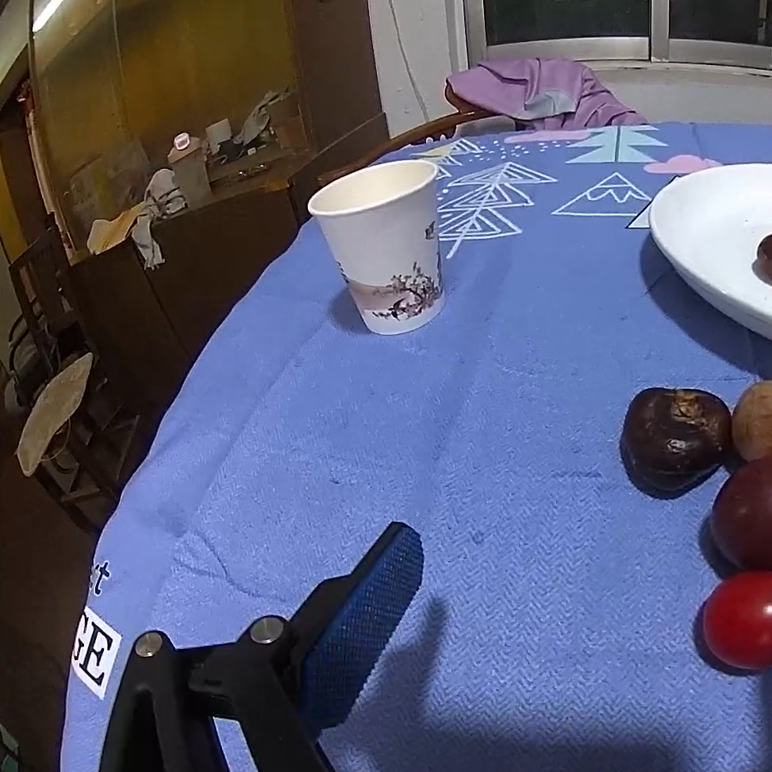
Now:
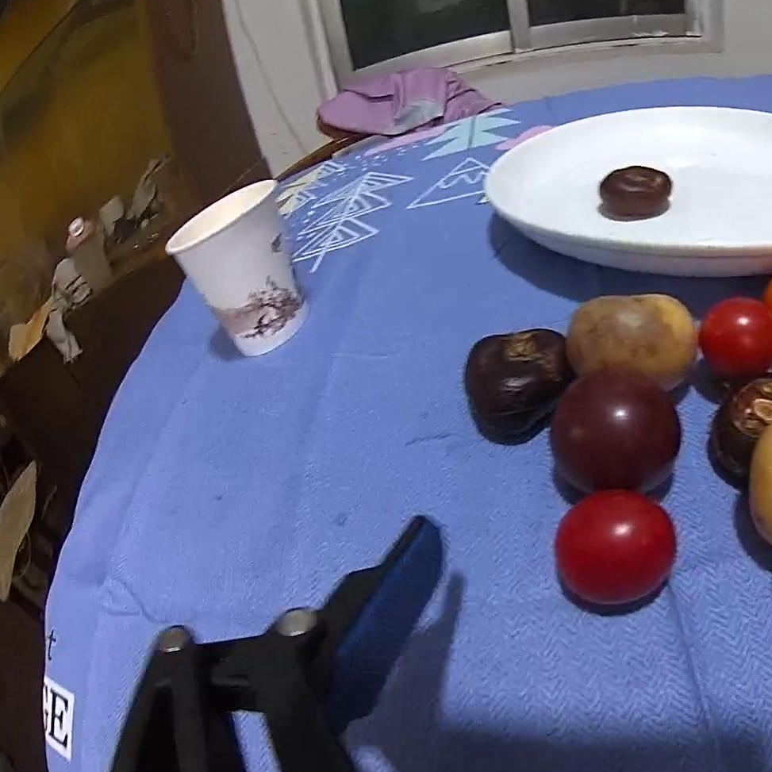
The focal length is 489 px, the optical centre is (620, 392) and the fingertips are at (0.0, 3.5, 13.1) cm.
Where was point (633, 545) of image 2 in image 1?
out of view
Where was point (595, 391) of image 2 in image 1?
[764, 477]
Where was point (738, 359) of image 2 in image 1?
out of view
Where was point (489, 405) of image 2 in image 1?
[651, 460]
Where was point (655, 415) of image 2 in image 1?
out of view
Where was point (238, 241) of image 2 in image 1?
[391, 221]
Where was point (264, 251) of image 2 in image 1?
[416, 237]
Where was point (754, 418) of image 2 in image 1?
out of view
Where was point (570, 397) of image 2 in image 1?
[741, 477]
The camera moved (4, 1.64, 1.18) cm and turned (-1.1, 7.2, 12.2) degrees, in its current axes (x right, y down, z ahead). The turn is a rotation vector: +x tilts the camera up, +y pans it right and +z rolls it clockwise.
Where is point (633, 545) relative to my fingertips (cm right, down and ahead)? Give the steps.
Same point in image 1: out of view, so can't triangulate
Estimated depth ≈ 11.8 cm
Right of the camera = (x − centre x) × depth / focal length = (633 − 620) × 11.8 / 489 = 0.3 cm
Down from the camera = (y − centre y) × depth / focal length = (545 − 392) × 11.8 / 489 = 3.7 cm
Offset = (right, down, depth) − fingertips = (0.3, 3.7, 11.8) − (0.0, 3.5, 13.1) = (0.3, 0.2, -1.3) cm
Between the fingers? yes
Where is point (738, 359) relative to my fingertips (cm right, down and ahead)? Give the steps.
Same point in image 1: out of view, so can't triangulate
Estimated depth ≈ 16.6 cm
Right of the camera = (x − centre x) × depth / focal length = (738 − 620) × 16.6 / 489 = 4.0 cm
Down from the camera = (y − centre y) × depth / focal length = (359 − 392) × 16.6 / 489 = -1.1 cm
Offset = (right, down, depth) − fingertips = (4.0, -1.1, 16.6) − (0.0, 3.5, 13.1) = (4.0, -4.6, 3.5) cm
Between the fingers? no
